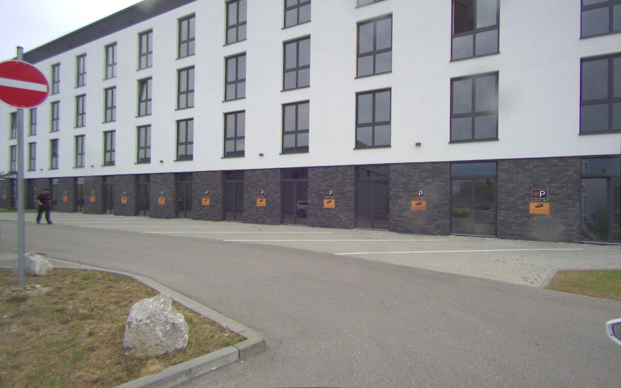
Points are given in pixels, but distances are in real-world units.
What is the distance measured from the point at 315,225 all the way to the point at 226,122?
8.58m

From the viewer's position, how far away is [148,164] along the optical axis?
21.6m

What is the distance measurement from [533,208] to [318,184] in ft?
28.7

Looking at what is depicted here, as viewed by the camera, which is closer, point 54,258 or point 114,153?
point 54,258

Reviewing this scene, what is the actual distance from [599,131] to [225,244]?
12699mm

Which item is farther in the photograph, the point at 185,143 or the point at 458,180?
the point at 185,143

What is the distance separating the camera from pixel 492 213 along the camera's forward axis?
12228mm

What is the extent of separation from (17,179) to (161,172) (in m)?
21.0

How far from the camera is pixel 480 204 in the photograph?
12.5m

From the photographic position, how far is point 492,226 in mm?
12230

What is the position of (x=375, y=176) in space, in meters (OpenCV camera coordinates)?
(2.82, -0.85, 14.38)

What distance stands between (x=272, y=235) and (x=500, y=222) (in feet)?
27.9

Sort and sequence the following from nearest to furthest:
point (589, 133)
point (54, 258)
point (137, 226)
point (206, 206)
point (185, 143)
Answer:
point (54, 258) < point (589, 133) < point (137, 226) < point (206, 206) < point (185, 143)

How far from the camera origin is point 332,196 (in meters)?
15.2

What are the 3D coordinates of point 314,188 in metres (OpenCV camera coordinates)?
(0.09, -0.38, 15.64)

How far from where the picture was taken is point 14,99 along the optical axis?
4.06 m

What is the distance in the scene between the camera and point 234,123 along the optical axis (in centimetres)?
1837

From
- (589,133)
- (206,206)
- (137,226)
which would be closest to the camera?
(589,133)

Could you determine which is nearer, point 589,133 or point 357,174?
point 589,133

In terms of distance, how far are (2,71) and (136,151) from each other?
67.4ft

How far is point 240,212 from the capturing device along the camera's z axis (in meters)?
18.4

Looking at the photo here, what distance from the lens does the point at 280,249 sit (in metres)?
8.53

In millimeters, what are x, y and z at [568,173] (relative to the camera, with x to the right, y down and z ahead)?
(8849, -776, 11045)
